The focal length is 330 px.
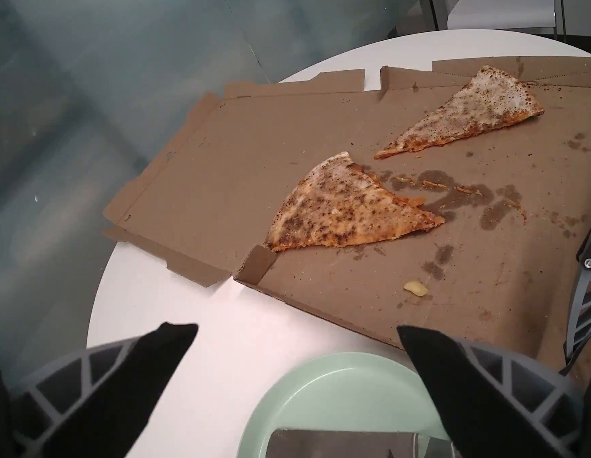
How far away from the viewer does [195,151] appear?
0.72 m

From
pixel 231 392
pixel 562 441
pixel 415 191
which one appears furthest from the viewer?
pixel 415 191

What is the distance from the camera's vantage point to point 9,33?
1.718 ft

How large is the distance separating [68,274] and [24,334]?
17.2 centimetres

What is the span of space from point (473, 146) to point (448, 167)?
0.150ft

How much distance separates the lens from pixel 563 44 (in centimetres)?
44.9

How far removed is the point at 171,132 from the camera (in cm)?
84.0

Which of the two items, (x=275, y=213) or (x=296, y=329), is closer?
(x=296, y=329)

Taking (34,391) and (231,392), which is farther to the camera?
(231,392)

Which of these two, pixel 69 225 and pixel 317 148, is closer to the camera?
pixel 317 148

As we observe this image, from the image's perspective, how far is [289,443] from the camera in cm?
26.2

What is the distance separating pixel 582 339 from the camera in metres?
0.16

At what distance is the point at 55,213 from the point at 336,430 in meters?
0.74

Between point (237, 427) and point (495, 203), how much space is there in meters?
0.35

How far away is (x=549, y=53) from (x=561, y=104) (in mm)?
151

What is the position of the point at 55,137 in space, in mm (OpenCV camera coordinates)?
(-511, -200, 647)

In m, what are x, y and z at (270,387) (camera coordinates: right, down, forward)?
(-0.022, 0.144, 0.287)

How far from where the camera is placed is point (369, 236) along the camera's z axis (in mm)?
363

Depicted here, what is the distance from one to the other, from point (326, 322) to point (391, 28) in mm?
1601

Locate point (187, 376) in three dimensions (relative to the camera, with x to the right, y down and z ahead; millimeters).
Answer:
(-125, 169, 361)

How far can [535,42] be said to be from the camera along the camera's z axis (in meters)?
0.48

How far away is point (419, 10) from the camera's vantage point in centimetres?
176.5

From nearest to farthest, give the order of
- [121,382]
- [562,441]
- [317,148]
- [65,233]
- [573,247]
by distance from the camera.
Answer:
1. [562,441]
2. [121,382]
3. [573,247]
4. [317,148]
5. [65,233]
